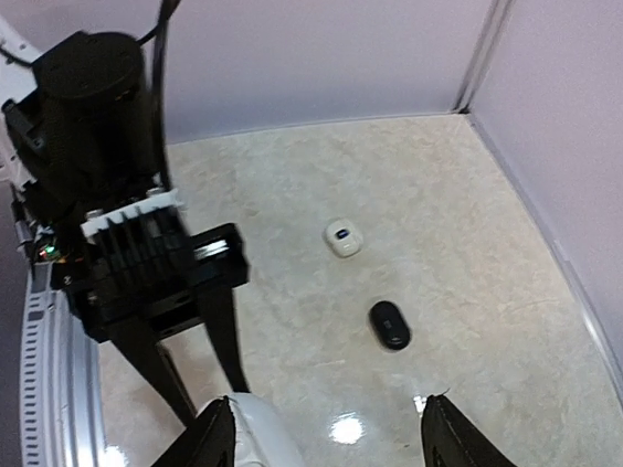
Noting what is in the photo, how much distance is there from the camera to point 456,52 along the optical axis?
65.7cm

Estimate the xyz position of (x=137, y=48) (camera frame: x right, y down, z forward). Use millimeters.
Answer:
(-93, -97, 168)

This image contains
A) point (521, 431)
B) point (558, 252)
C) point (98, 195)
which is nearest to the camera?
point (98, 195)

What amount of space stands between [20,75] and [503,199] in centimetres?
68.8

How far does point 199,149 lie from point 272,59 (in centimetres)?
20.0

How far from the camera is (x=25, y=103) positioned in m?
0.209

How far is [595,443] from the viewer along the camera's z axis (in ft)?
1.211

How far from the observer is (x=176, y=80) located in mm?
579

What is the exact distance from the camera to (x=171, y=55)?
53.8 centimetres

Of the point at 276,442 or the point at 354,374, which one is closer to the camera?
the point at 276,442

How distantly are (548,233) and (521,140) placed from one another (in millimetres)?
183

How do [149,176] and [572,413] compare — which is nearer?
[149,176]

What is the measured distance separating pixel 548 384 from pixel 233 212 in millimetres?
522

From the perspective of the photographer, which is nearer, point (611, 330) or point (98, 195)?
point (98, 195)

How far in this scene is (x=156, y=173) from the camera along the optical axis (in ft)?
0.729

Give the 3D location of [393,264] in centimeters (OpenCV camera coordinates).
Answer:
(11.5, 4.4, 52.0)

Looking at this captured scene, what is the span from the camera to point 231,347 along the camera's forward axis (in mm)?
178

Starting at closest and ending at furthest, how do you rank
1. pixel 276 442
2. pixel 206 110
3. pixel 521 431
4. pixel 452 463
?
pixel 452 463, pixel 276 442, pixel 521 431, pixel 206 110

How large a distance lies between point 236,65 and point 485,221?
0.491m

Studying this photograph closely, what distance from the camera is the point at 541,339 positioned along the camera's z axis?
461mm

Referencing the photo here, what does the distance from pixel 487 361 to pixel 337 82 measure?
21.29 inches

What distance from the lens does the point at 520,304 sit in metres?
0.492

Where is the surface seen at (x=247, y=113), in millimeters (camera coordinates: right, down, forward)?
(-120, -226, 678)
